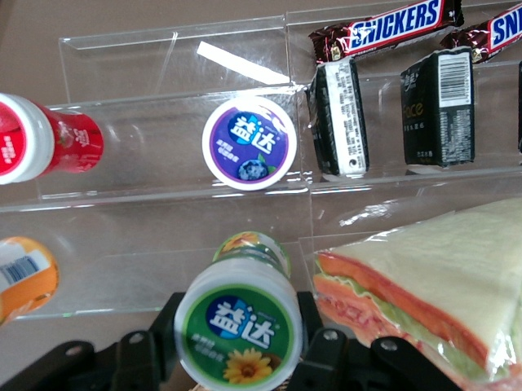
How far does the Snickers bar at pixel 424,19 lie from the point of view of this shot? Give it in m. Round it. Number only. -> 0.28
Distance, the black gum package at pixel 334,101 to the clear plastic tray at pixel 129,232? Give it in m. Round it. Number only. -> 0.27
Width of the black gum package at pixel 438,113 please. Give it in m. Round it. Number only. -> 0.05
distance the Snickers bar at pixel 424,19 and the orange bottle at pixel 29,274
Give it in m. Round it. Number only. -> 0.37
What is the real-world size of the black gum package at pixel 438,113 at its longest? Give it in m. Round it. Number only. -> 0.07
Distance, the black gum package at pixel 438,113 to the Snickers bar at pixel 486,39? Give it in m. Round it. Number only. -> 0.15
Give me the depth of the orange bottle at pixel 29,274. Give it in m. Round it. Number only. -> 0.19
